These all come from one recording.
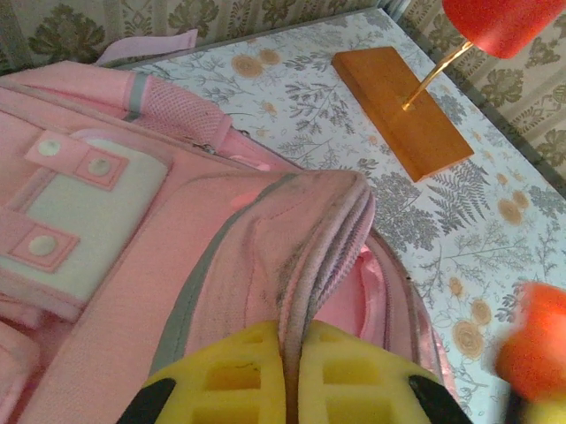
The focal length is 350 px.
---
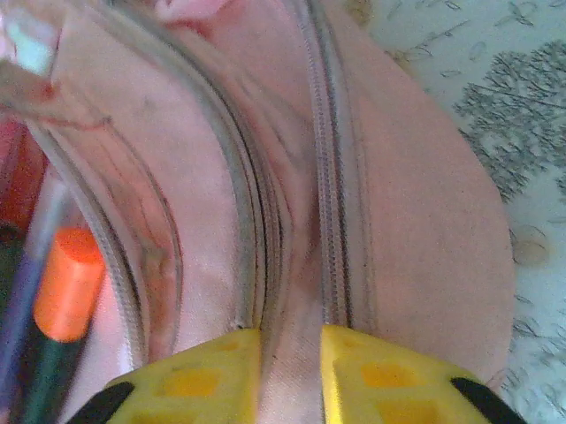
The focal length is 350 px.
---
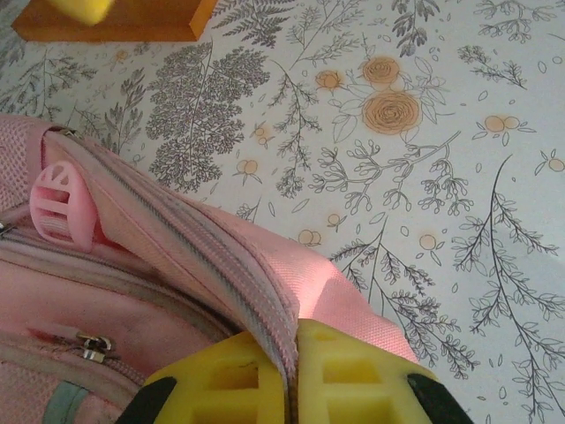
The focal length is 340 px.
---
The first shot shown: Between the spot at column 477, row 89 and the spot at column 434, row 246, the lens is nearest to the spot at column 434, row 246.
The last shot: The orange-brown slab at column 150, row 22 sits 32cm from the camera.
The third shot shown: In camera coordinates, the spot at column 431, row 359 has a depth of 17cm.
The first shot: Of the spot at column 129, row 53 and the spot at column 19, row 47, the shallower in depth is the spot at column 19, row 47.
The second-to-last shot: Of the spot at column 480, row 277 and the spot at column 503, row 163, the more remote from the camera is the spot at column 503, row 163.
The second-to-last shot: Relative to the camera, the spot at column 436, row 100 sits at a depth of 15cm.
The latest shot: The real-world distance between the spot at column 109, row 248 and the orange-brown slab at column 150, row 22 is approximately 26cm.
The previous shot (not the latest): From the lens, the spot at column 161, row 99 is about 14cm away.
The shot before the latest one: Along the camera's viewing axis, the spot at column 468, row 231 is 12cm out.
